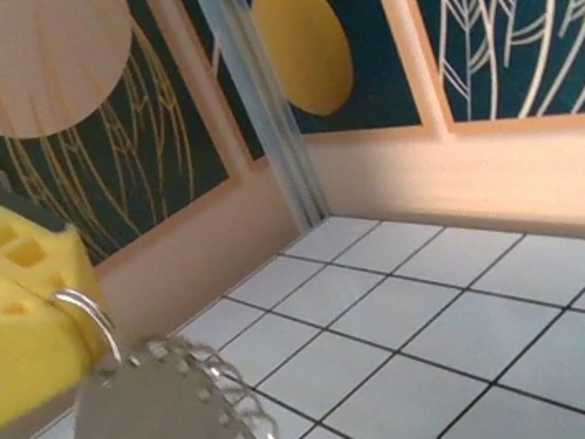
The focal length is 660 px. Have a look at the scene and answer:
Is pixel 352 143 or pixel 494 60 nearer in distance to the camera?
pixel 494 60

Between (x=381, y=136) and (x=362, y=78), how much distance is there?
0.240 feet

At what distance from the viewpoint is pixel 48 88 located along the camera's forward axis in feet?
2.47

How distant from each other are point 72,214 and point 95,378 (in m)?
0.67

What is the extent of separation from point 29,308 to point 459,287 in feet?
1.83

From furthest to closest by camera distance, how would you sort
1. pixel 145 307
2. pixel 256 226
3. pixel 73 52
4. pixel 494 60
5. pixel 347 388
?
1. pixel 256 226
2. pixel 145 307
3. pixel 73 52
4. pixel 494 60
5. pixel 347 388

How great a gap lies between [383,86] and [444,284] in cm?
24.1

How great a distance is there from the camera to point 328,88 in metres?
0.84

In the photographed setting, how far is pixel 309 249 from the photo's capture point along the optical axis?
0.86 meters

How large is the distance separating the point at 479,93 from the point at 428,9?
96 millimetres

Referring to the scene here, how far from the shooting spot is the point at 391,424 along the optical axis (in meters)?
0.51

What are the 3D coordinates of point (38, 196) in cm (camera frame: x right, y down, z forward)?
(-30.0, -2.9, 75.0)

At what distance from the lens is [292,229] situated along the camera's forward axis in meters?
0.97

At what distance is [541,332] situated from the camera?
54.9 centimetres

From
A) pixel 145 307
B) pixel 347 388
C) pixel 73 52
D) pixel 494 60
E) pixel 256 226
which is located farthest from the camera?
pixel 256 226

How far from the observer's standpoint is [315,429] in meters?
0.54

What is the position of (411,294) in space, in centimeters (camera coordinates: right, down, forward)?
(11.7, 7.6, 67.2)

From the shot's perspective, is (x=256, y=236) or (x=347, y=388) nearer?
(x=347, y=388)

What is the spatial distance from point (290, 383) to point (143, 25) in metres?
0.48

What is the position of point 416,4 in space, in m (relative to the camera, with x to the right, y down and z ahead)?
(0.118, -0.208, 0.680)

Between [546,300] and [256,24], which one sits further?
[256,24]

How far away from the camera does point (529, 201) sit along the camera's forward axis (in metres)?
0.70

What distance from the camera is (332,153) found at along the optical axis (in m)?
0.90
